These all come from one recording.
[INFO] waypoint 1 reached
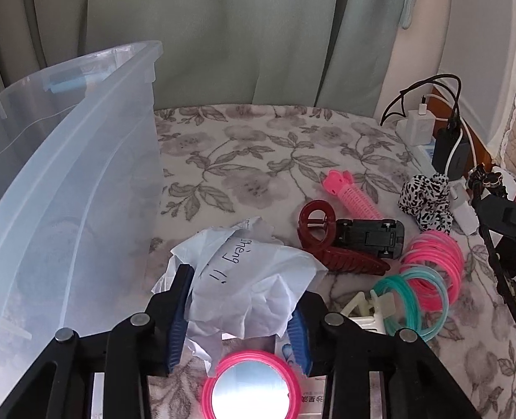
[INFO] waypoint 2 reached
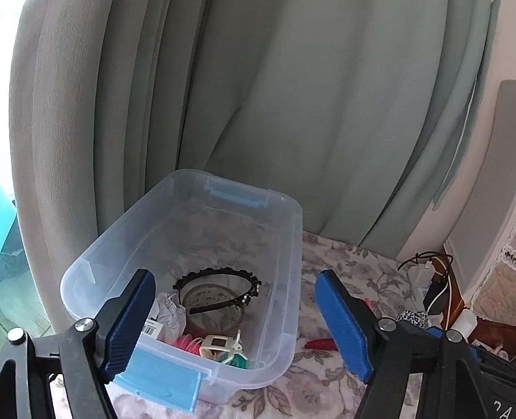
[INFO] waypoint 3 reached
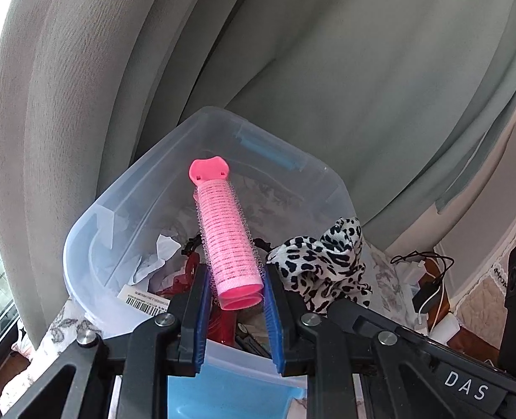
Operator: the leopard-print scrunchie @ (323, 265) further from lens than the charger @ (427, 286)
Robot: no
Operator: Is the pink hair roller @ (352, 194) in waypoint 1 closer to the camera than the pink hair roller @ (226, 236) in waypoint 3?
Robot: no
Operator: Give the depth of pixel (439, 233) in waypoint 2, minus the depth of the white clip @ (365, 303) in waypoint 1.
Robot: 15 inches
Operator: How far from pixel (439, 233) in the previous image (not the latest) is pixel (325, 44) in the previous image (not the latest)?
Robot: 21 inches
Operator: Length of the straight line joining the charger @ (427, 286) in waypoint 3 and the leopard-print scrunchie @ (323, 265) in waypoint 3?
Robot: 18 inches
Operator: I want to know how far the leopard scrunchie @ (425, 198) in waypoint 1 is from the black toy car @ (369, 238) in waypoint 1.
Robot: 4 inches
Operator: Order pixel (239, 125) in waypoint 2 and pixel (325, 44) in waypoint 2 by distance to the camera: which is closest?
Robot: pixel (325, 44) in waypoint 2
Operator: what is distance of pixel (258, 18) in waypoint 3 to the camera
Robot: 13 inches
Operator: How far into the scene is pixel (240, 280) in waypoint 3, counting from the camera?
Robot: 4 inches
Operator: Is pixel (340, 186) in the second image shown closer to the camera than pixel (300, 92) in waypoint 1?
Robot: no
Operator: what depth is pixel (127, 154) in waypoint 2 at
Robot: 15 inches
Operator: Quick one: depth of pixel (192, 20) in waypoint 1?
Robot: 11 inches
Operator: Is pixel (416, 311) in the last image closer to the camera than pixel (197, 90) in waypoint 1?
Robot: no
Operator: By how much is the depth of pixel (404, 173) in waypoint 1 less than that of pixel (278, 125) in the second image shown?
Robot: 6 inches
